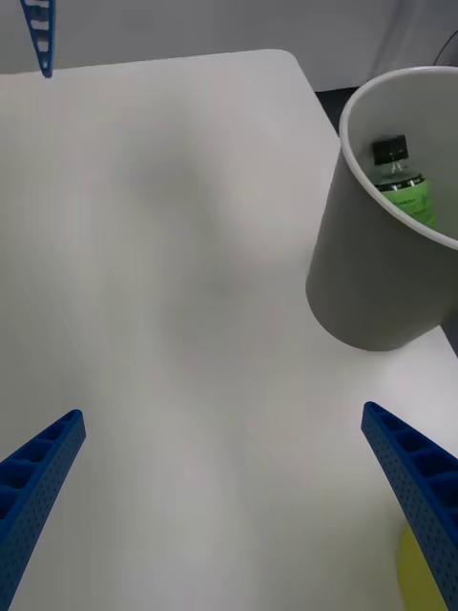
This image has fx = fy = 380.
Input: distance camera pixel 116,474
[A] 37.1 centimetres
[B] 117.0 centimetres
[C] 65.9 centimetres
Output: [A]
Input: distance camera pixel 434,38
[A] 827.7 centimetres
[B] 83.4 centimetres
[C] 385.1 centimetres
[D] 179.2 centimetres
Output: [D]
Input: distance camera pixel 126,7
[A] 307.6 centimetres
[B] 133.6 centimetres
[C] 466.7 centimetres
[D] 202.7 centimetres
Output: [B]
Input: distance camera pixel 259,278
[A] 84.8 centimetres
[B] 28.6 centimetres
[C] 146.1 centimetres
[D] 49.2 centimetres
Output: [D]
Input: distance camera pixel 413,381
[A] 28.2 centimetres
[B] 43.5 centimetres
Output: [B]
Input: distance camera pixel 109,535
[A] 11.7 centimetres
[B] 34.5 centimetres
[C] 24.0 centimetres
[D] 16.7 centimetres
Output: [B]
